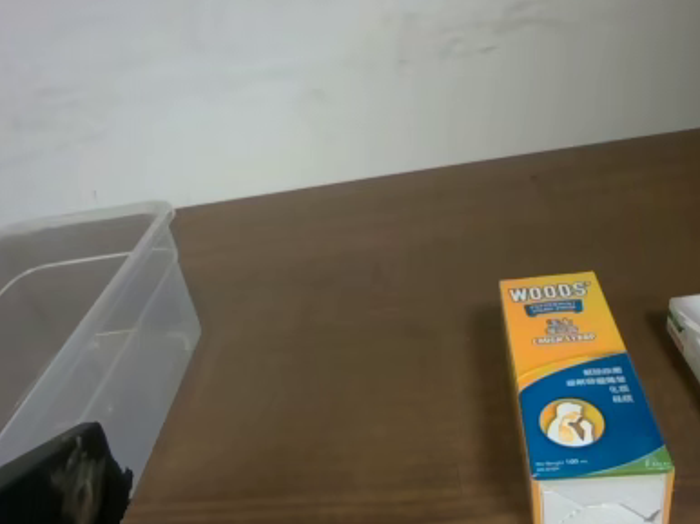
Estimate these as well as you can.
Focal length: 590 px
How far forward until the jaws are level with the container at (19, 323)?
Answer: 271mm.
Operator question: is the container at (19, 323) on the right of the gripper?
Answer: Nope.
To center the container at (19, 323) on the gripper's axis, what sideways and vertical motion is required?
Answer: Left 262mm / down 151mm.
